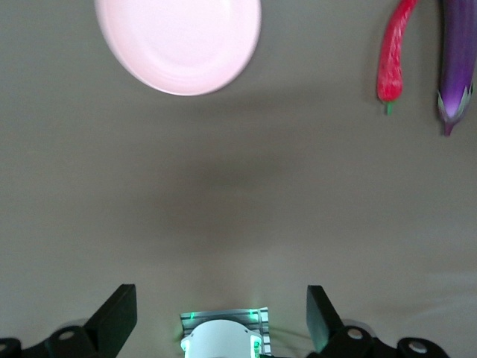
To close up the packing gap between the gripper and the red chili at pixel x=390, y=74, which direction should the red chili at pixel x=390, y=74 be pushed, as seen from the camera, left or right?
left
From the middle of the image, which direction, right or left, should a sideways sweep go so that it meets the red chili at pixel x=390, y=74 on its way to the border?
right
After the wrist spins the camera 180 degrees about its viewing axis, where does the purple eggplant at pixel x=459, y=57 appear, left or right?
left
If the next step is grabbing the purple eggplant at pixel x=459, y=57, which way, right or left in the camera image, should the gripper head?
right
